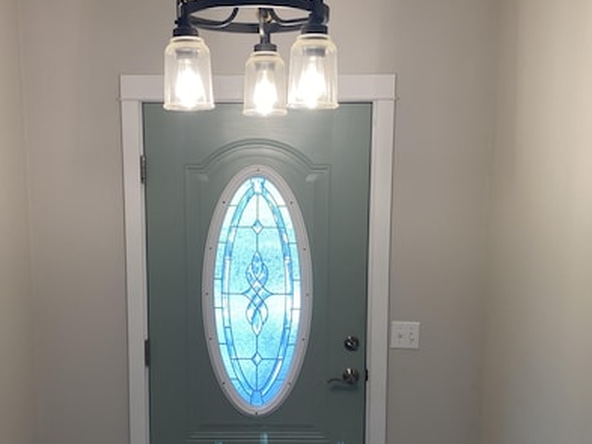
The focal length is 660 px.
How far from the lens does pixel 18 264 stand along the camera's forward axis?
8.23ft

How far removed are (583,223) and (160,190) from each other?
1.58 m

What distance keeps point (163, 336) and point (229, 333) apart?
28cm

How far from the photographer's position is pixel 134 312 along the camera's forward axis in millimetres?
2683

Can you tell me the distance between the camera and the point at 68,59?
2.62 meters

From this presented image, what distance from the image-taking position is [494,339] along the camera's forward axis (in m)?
2.63

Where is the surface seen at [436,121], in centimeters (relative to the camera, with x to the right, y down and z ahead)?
(56, -40, 271)

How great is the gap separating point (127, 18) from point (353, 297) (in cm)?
144

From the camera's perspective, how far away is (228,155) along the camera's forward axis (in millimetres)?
2692

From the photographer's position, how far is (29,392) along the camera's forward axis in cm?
259

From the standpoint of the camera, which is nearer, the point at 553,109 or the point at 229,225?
the point at 553,109

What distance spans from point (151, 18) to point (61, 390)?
1.56 metres

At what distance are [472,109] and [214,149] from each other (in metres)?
1.05

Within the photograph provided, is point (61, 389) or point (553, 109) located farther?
point (61, 389)

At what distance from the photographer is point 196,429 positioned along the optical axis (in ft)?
9.02

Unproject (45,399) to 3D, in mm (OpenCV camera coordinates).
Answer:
(-1053, 747, 2677)

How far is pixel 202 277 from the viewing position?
271cm

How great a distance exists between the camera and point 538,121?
228cm

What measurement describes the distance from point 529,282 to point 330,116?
1.00m

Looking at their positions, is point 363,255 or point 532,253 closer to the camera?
point 532,253

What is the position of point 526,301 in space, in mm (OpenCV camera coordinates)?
(806, 282, 2320)
